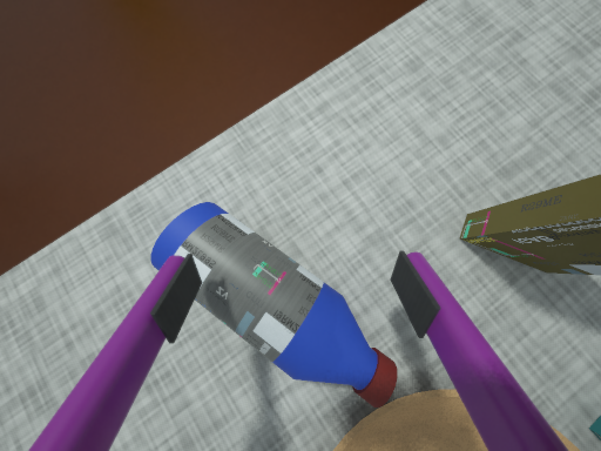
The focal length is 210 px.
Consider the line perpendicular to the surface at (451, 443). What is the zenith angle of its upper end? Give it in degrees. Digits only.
0
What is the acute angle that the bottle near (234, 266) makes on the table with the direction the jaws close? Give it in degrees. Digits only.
36
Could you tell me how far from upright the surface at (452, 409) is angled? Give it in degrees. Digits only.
54
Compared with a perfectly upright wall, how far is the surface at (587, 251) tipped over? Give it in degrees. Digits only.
0
